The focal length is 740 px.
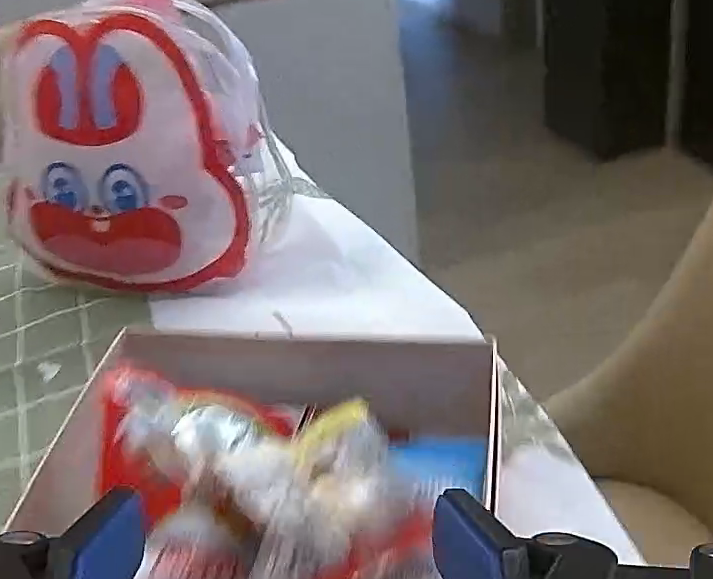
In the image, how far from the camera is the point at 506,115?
261.6 centimetres

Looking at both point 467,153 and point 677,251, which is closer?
point 677,251

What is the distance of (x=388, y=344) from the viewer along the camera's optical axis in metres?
0.358

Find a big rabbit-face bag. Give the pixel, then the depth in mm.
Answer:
[127,172], 464 mm

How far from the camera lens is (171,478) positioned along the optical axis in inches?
11.45

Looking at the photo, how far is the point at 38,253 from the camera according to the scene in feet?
1.712

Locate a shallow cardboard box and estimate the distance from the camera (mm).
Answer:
[305, 364], 373 mm

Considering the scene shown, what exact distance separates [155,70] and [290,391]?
217 mm

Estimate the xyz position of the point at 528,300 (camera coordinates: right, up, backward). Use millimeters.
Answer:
(414, -24, -1765)

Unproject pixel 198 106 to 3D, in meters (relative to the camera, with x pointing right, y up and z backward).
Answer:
(-0.097, 0.115, -0.452)

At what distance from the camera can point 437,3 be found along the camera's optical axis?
335.2 centimetres

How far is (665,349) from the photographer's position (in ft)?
2.202

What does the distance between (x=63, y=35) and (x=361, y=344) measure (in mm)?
280

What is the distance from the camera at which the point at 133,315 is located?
502 millimetres

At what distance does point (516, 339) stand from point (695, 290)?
102.9cm

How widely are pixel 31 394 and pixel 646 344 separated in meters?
0.552

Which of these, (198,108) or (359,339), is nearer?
(359,339)

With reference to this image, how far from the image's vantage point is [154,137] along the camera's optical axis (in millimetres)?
454

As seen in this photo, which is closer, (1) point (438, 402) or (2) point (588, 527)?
(2) point (588, 527)
